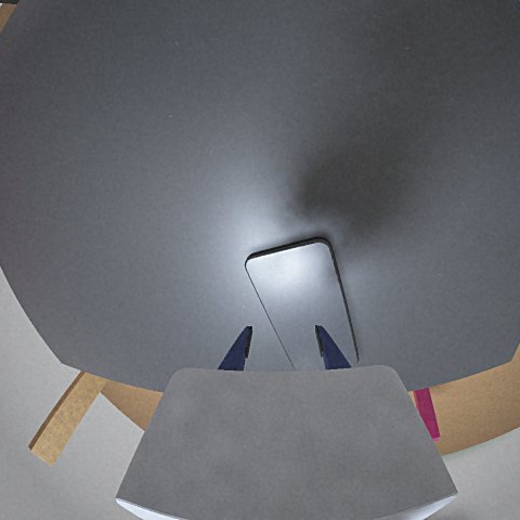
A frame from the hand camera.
distance left right from fingers to the phone, in inches? Answer in a sentence.
The left/right gap between the gripper fingers and the phone measures 0.6 in right.
What distance is pixel x=490, y=347 from the robot's fingertips, in inches? Answer in a sentence.
Pixel x=490, y=347 lies roughly 10.1 in from the fingertips.
Please say whether pixel x=141, y=191 lies to the right of the robot's hand.
No.
